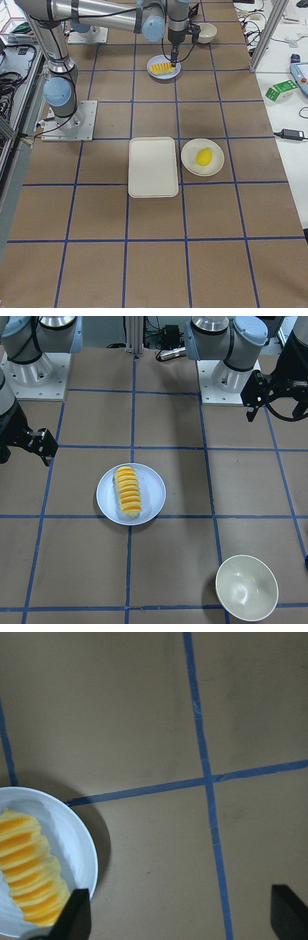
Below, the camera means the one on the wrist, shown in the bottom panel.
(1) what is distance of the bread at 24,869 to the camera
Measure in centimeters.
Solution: 35.4 cm
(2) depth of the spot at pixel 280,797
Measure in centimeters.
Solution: 37.2 cm
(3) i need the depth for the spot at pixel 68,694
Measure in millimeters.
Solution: 368 mm
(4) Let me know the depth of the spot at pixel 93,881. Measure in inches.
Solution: 14.9 in
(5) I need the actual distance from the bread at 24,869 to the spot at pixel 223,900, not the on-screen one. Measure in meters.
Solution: 0.255 m
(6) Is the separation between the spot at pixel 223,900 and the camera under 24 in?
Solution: Yes
